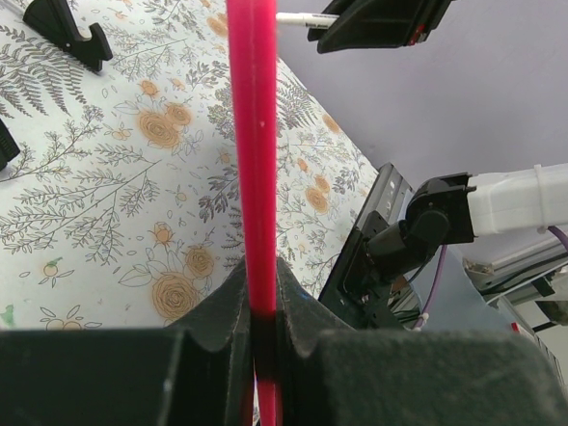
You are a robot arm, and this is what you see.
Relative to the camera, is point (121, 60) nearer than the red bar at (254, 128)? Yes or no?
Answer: No.
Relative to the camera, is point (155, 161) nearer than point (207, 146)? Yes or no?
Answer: Yes.
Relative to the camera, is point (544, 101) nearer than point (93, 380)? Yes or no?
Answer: No.
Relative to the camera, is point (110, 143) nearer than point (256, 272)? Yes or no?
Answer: No.
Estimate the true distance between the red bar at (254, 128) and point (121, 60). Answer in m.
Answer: 0.386
